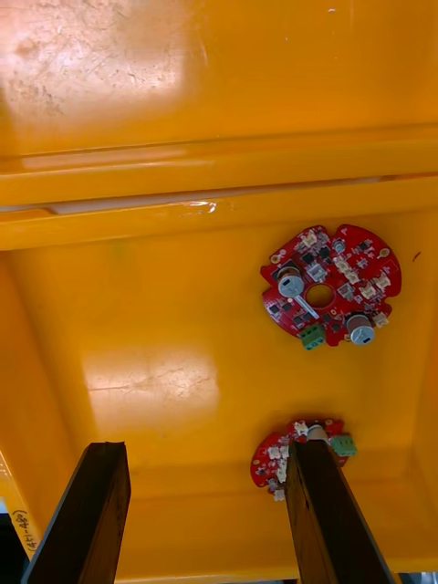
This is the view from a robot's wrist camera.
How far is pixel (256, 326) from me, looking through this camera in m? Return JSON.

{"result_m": 0.267}

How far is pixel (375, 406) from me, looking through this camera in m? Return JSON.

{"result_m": 0.298}

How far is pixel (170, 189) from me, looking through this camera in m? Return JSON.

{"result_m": 0.165}

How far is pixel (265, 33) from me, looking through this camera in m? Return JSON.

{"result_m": 0.196}

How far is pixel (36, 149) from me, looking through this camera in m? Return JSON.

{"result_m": 0.218}

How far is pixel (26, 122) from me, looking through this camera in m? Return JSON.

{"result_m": 0.212}

